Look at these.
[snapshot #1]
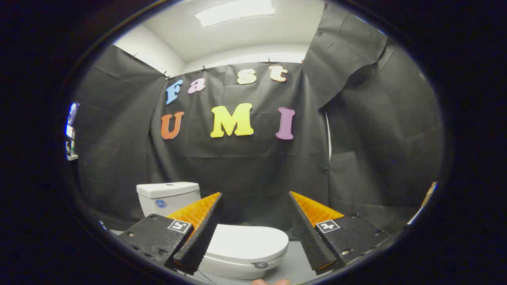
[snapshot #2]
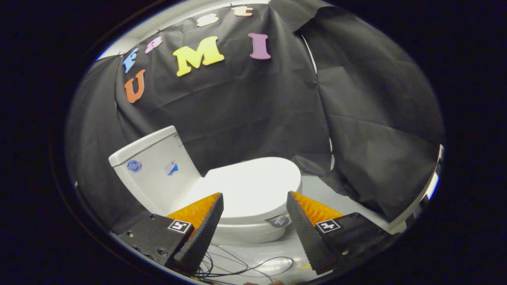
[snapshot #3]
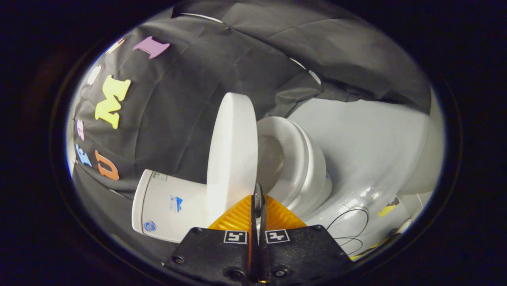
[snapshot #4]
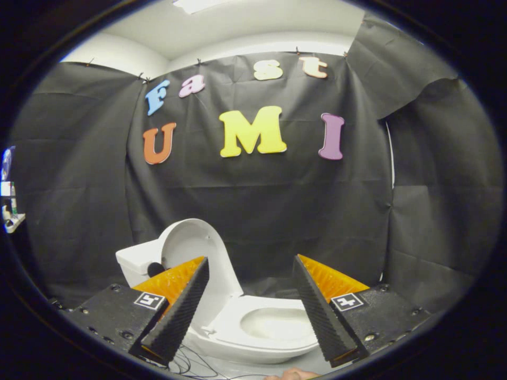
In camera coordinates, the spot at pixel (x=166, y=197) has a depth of 109.6 centimetres.
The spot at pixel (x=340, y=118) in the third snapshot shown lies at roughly 60.8 centimetres from the camera.
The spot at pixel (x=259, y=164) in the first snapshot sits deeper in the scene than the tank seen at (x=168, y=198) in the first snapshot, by 67.4 centimetres.
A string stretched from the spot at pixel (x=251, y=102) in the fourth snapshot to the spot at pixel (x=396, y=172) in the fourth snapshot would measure 97.1 centimetres.
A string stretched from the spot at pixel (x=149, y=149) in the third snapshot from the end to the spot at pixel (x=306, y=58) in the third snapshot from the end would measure 109.3 centimetres.
